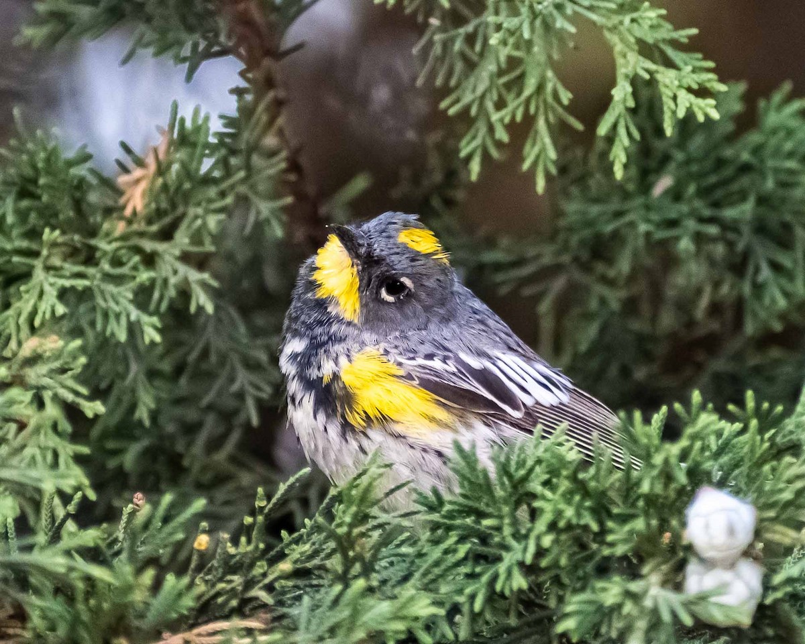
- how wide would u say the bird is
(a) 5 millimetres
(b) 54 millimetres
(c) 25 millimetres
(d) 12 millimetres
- (b) 54 millimetres
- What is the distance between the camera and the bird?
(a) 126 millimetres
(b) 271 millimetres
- (b) 271 millimetres
